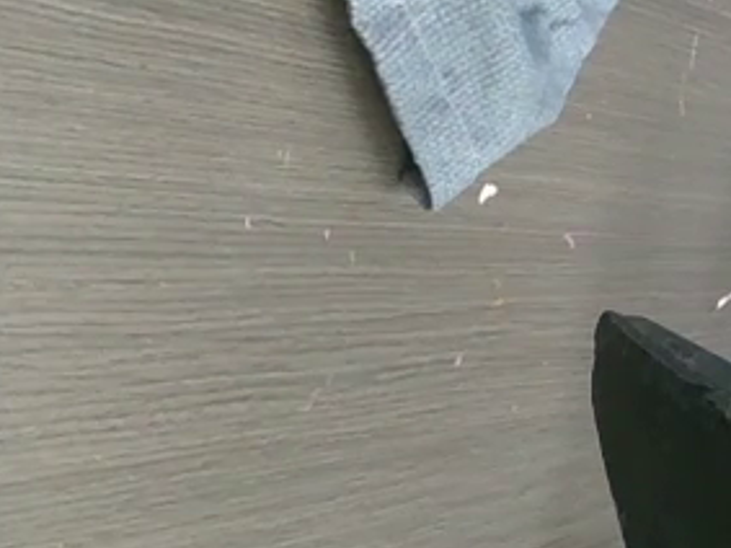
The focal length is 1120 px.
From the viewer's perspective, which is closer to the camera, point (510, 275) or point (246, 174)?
point (246, 174)

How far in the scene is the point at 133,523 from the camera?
0.318m

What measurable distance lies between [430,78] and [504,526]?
212 mm

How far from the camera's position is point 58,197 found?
0.271m

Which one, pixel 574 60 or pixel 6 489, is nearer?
pixel 6 489

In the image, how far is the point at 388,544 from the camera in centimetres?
41.5

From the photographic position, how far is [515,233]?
0.428 metres

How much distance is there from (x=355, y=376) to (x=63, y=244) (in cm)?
12.9

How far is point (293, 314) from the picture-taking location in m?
0.346

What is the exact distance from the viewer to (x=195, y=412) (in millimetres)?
325

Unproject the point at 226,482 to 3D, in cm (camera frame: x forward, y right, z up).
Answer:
(34.3, -4.3, -6.3)

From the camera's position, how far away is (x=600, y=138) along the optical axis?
45.6 cm

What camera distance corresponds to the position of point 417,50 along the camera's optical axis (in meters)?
0.335

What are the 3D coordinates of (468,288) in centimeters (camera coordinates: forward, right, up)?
(41.3, 3.7, -0.4)

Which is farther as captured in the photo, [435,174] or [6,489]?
[435,174]

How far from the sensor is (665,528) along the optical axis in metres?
0.124

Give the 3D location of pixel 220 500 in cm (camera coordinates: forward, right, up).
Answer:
(34.2, -4.5, -6.8)

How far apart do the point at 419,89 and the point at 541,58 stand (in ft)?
0.228

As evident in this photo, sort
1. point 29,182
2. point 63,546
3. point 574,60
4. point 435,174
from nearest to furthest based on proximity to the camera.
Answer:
1. point 29,182
2. point 63,546
3. point 435,174
4. point 574,60

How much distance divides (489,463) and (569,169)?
0.120 meters

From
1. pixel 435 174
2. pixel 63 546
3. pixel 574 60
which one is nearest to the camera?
pixel 63 546

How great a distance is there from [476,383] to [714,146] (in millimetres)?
189

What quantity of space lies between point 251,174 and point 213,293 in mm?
36
